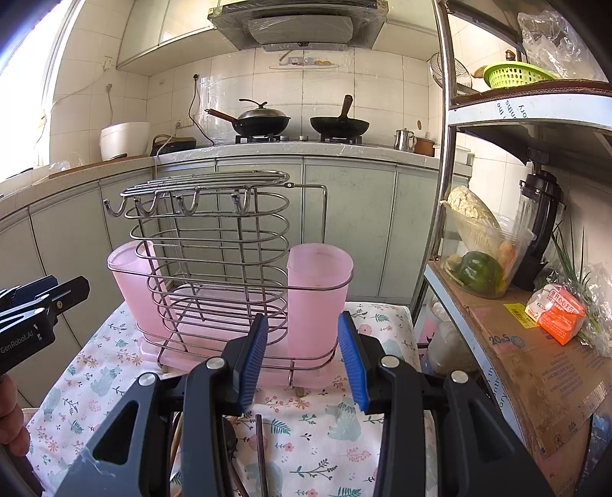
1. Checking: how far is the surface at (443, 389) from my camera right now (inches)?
About 2.5in.
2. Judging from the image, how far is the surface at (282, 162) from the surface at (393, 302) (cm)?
The distance is about 88.8cm.
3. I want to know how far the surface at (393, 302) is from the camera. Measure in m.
Looks like 1.177m.
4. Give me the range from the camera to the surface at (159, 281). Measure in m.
Around 0.235m.
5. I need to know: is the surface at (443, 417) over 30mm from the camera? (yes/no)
yes
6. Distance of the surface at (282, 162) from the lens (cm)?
Around 92.5cm.
